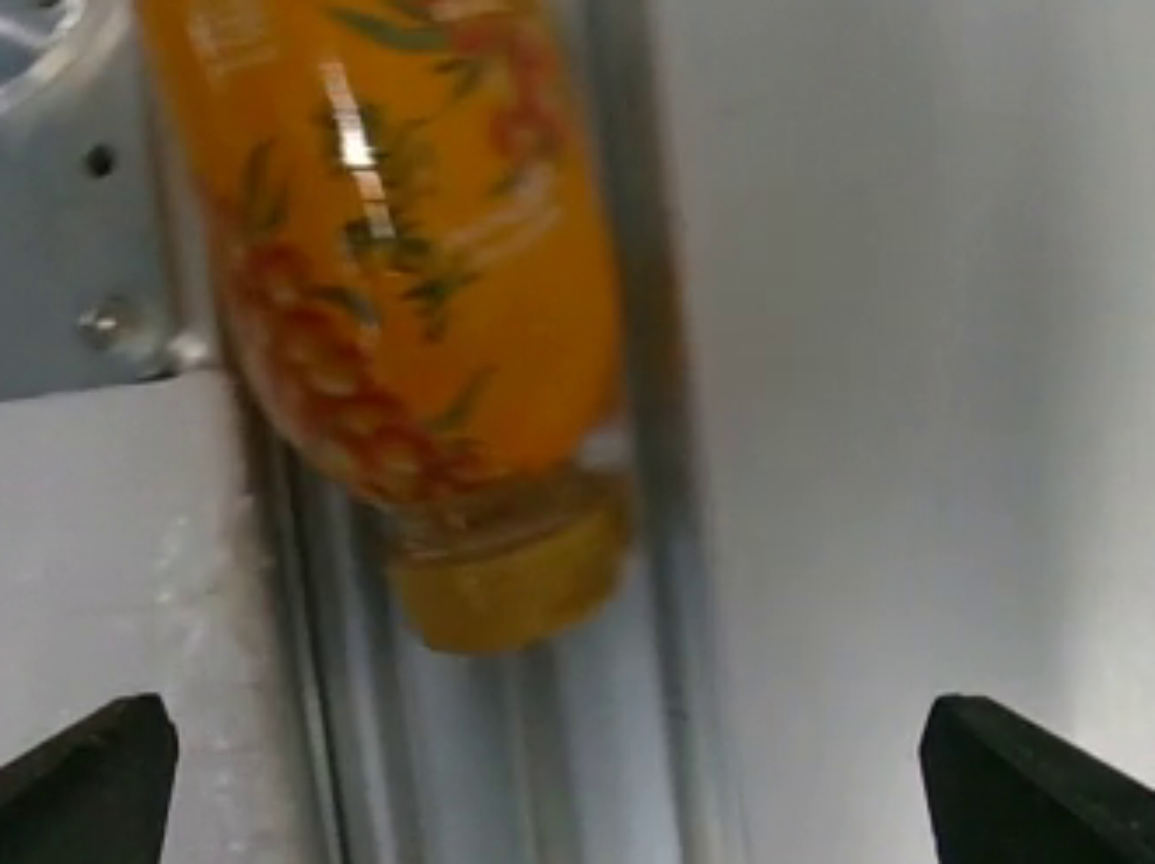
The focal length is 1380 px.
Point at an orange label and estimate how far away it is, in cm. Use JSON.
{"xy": [358, 57], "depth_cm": 18.5}
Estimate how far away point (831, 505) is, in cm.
22.6
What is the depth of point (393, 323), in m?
0.193
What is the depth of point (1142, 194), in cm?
21.0
